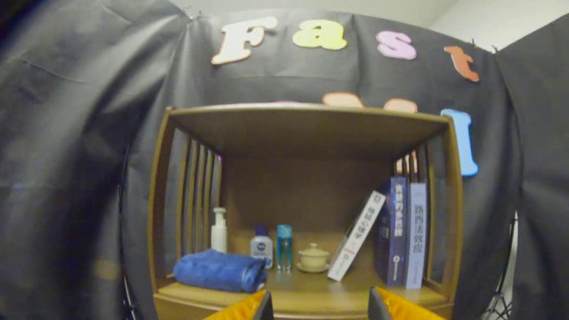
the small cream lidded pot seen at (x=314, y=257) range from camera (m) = 0.56
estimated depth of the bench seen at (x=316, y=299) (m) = 0.36
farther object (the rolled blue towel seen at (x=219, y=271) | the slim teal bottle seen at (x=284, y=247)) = slim teal bottle
